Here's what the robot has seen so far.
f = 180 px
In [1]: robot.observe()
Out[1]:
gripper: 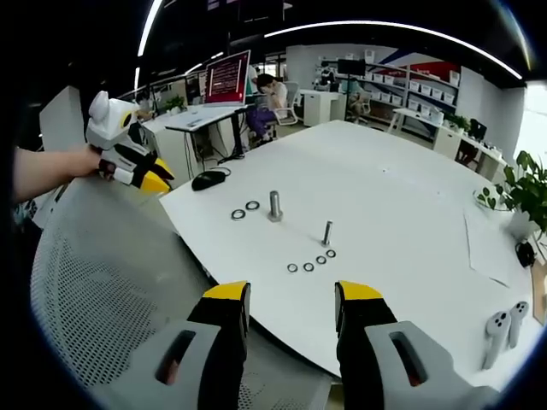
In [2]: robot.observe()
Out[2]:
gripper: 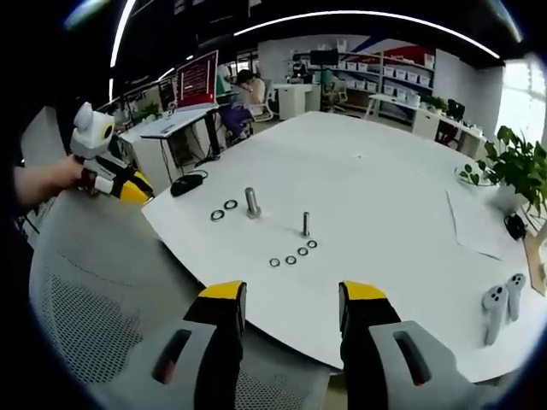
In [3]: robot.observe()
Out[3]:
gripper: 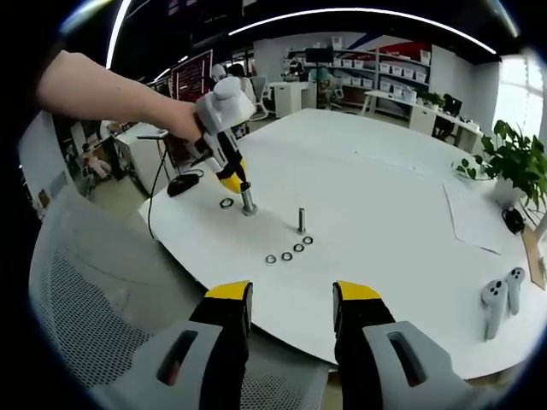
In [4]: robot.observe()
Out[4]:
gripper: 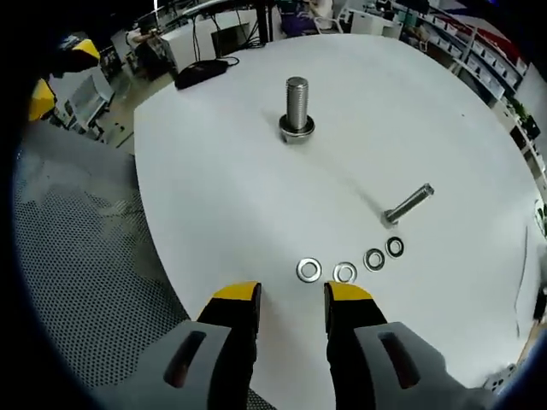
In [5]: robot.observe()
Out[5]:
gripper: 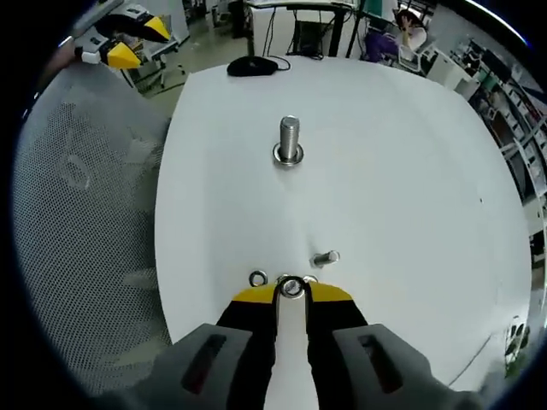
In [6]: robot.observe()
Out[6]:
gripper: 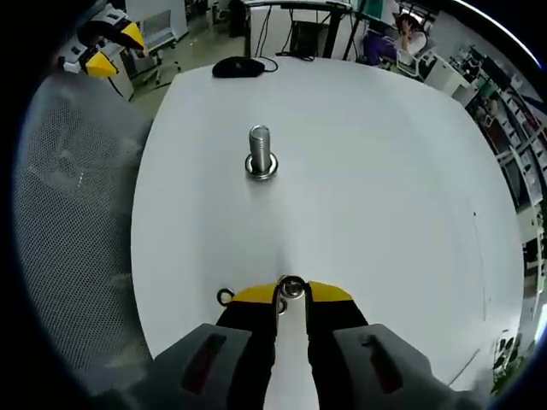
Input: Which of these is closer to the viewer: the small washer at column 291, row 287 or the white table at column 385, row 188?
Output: small washer
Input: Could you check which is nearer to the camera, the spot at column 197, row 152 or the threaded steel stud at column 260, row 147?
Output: threaded steel stud at column 260, row 147
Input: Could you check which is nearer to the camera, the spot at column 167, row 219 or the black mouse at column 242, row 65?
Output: spot at column 167, row 219
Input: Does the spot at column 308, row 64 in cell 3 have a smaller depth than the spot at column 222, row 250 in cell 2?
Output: Nope
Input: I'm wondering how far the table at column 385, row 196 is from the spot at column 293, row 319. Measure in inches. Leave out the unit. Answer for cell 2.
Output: 14.3
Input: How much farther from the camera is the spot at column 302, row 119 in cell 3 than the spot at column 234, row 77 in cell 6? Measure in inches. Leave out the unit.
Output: 25.4
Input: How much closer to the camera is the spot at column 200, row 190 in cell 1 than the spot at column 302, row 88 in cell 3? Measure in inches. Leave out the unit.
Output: 110.4
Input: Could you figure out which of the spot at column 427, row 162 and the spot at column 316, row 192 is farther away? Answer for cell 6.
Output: spot at column 427, row 162
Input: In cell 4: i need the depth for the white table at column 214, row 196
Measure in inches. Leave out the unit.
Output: 6.2
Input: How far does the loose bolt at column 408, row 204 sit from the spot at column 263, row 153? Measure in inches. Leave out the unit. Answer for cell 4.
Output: 5.5
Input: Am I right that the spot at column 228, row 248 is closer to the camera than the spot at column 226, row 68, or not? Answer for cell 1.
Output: Yep
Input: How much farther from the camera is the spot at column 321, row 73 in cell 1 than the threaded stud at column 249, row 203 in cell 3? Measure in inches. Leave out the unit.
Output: 144.0
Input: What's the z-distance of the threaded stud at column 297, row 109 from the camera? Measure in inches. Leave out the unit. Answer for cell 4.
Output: 5.7
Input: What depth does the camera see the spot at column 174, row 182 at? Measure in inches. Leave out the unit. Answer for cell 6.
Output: 7.8
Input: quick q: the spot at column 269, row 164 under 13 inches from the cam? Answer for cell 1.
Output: Nope
